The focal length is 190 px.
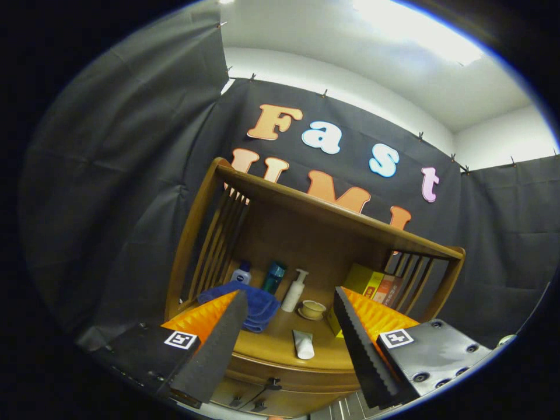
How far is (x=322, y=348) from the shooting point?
1.332 feet

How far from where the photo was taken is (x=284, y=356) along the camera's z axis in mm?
344

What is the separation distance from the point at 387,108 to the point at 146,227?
1.766 meters

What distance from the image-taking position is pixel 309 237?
0.650 m

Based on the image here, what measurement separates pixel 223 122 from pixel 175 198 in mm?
582

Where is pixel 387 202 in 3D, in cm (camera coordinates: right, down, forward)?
(60.2, -5.7, 96.0)

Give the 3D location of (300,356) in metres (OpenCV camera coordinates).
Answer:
(0.044, 0.427, 0.343)

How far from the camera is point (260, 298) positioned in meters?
0.512

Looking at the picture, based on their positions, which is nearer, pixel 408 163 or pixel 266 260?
pixel 266 260

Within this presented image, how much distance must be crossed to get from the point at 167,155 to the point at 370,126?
1204 mm

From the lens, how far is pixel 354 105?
3.399ft

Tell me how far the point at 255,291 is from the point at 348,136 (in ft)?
3.418

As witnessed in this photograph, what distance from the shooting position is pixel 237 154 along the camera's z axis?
1.037m

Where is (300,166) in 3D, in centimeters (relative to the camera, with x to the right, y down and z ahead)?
(10.9, -26.9, 99.9)

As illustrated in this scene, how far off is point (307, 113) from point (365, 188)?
2.068 feet

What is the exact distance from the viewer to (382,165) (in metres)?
0.979

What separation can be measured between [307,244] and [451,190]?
120.2 centimetres

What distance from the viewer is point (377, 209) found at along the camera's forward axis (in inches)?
37.78

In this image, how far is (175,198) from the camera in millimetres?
929

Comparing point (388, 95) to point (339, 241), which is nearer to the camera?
point (339, 241)
